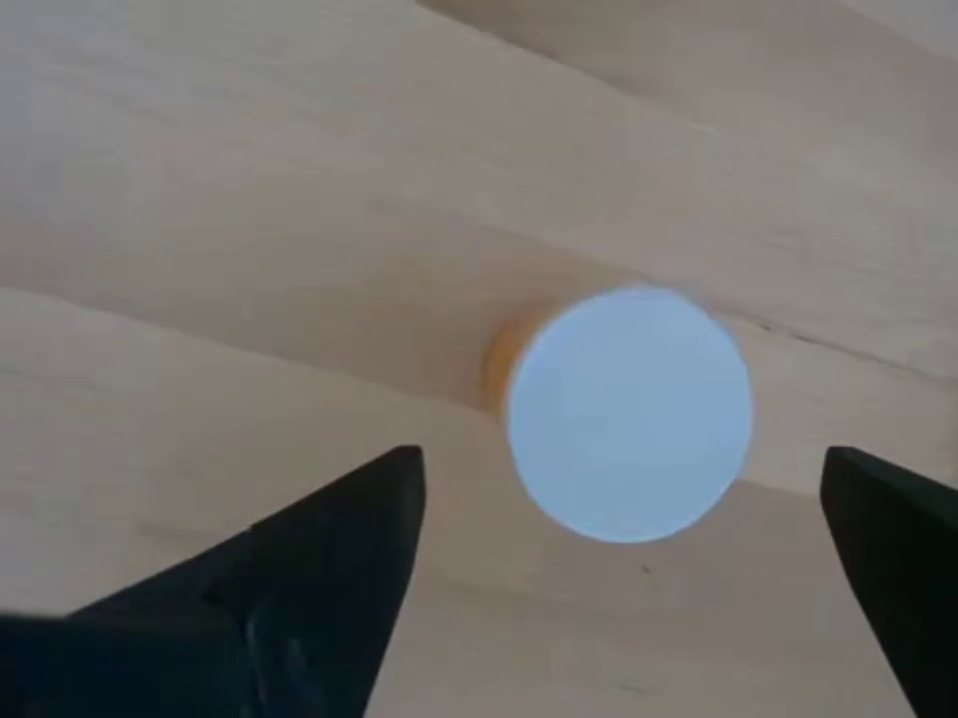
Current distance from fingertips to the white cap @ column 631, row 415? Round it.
0.01 m.

